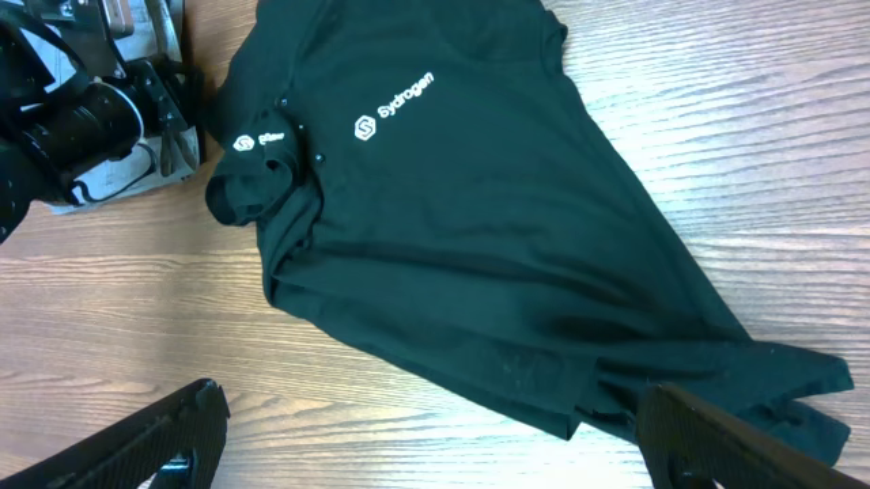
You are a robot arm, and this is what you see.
### how much further does the gripper need to advance to be level with the black fabric seen at (472, 246)
0.295 m

### Left or right of the gripper: the black fabric seen at (472, 246)?
right

